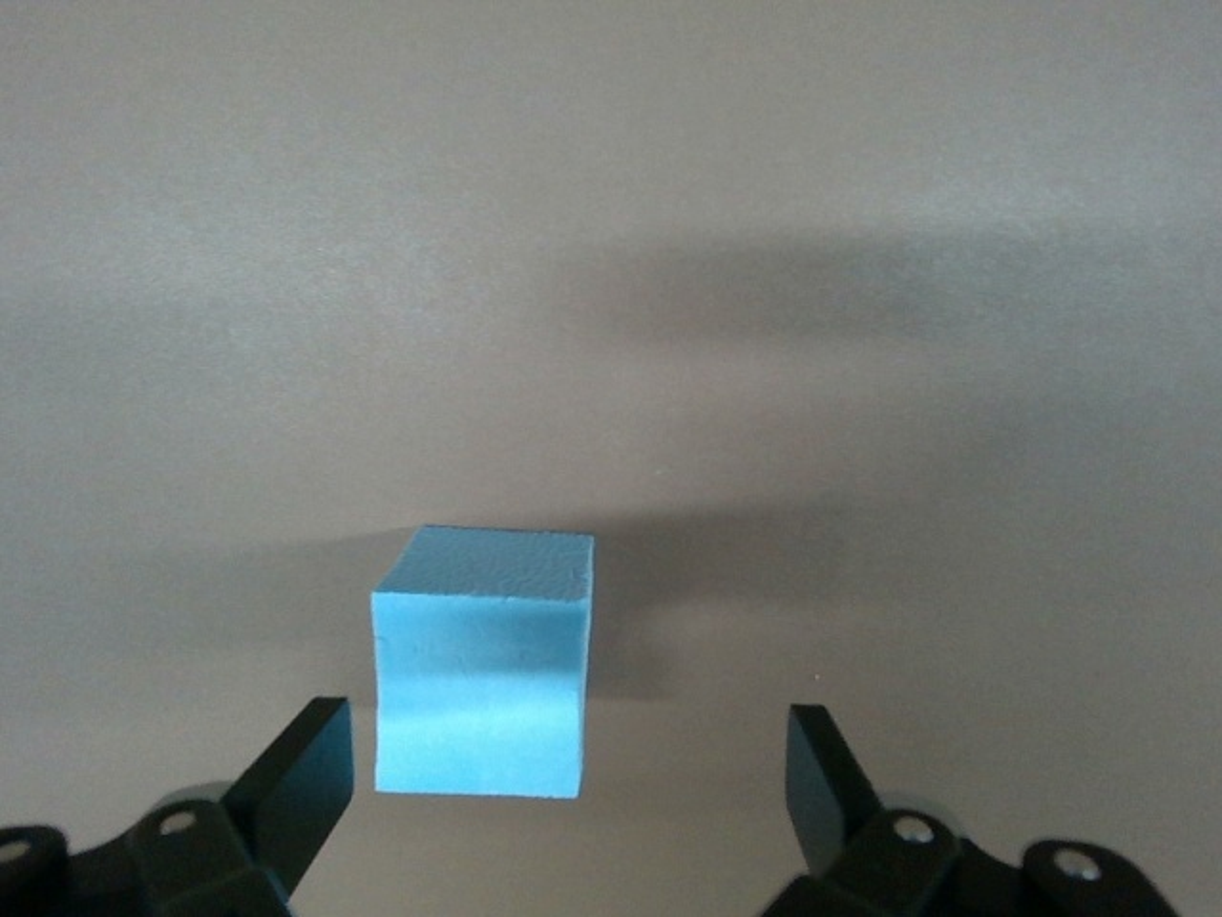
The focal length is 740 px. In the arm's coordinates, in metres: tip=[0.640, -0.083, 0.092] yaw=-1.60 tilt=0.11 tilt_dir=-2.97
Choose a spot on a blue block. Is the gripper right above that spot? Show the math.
Blue block: pixel (478, 671)
Going straight down, the gripper lands at: (575, 673)
Offset right in the image ≈ -0.026 m
Offset up in the image ≈ 0.002 m
Image right, in the arm's axes = (cos(yaw), sin(yaw)) = (cos(-1.60), sin(-1.60)) = (-0.029, -1.000)
Image up, in the arm's axes = (-sin(yaw), cos(yaw)) = (1.000, -0.029)
Move = offset right × image right + offset up × image up = -0.026 × (-0.029, -1.000) + 0.002 × (1.000, -0.029) = (0.003, 0.026) m
New position = tip + move = (0.640, -0.083) + (0.003, 0.026) = (0.643, -0.057) m
Length of the move = √(0.003² + 0.026²) = 0.026 m
Lined up (within 0.02 m)? 0.026 ≥ 0.02, so no
